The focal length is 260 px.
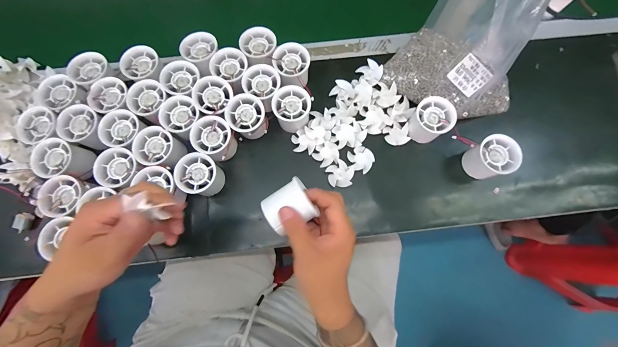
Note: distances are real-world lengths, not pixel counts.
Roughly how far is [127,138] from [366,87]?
0.371m

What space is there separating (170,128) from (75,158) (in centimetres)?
16.3

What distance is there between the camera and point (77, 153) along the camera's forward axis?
15.87 inches

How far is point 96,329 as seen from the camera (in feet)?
2.802

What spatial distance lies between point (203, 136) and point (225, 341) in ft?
1.000

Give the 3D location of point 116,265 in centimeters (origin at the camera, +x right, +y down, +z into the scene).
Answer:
(-17.6, 8.4, 24.1)

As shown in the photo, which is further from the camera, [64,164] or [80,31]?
[80,31]

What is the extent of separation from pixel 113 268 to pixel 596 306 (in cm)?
151.9

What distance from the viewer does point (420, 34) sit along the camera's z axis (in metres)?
0.431

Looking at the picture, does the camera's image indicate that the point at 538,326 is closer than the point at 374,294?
No

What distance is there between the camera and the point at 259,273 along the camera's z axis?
0.483m

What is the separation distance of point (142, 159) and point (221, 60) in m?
0.187

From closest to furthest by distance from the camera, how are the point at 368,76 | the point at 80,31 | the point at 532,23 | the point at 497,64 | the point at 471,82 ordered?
the point at 532,23 → the point at 497,64 → the point at 471,82 → the point at 368,76 → the point at 80,31

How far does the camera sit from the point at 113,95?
1.316 ft

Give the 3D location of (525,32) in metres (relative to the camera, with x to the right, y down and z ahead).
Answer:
(0.255, -0.166, 0.311)

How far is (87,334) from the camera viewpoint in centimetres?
84.2

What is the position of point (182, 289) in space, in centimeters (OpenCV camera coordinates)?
(-22.1, 20.3, 46.4)

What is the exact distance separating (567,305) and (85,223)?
1546mm

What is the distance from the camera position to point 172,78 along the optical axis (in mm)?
400

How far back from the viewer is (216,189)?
411 mm

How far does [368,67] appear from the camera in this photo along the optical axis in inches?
17.22

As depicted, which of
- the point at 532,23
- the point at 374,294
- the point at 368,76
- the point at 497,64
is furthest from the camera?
the point at 374,294
